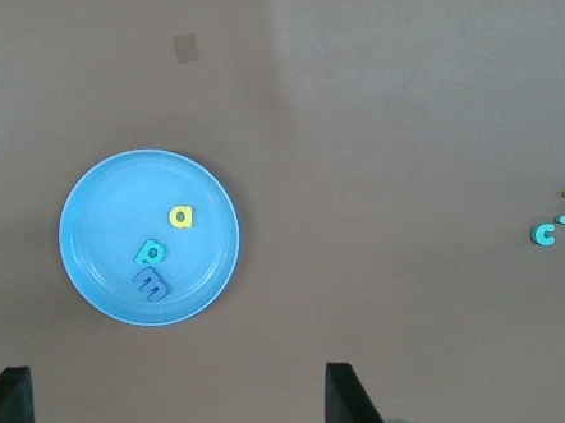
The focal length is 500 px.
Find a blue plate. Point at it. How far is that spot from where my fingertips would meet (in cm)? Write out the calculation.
Where the fingertips would meet: pixel (181, 374), depth ≈ 16.4 cm
Blue plate: pixel (150, 226), depth ≈ 56.1 cm
Ahead = object depth - fingertip depth = 56.1 - 16.4 = 39.7 cm
Right of the fingertips ≈ -6.0 cm
Down from the fingertips ≈ -1.7 cm
Straight-line distance = √(ahead² + right² + down²) = √(39.7² + (-6.0)² + (-1.7)²) = 40.2 cm
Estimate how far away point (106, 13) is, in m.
0.54
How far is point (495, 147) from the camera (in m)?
0.56
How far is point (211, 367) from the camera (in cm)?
58.7
